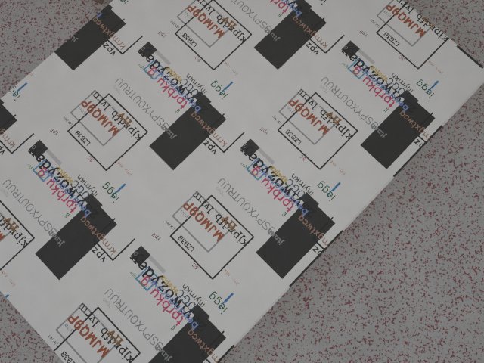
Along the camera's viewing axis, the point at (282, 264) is 7.9 in out.
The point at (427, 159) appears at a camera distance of 8.9 in.
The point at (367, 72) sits 8.6 in from the camera.
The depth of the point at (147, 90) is 8.5 in.
